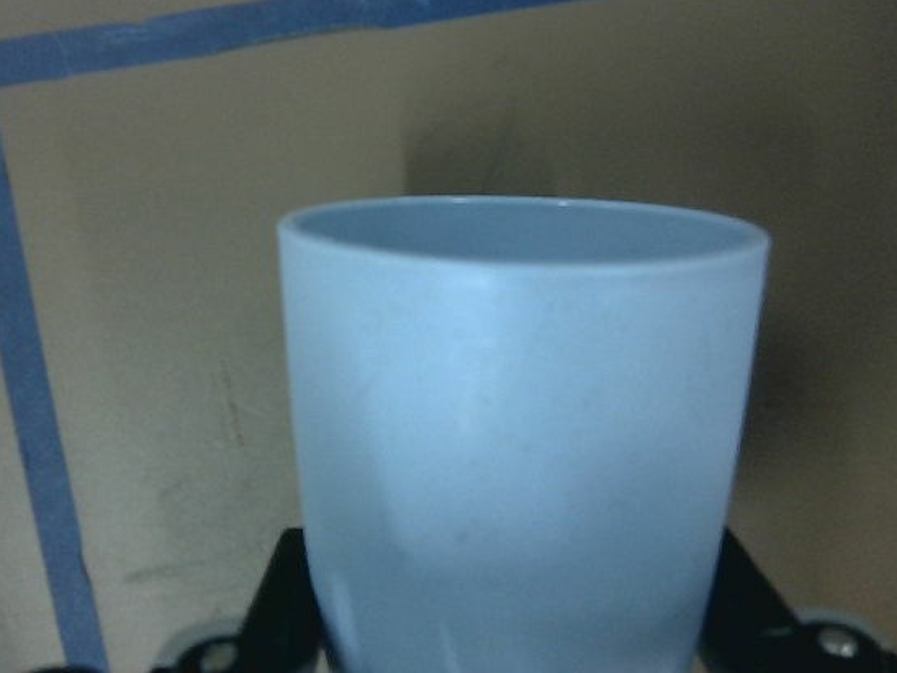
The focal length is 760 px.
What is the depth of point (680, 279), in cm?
12.2
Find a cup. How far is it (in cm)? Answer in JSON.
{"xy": [518, 370], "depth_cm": 10.2}
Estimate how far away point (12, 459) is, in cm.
17.5
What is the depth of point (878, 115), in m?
0.166
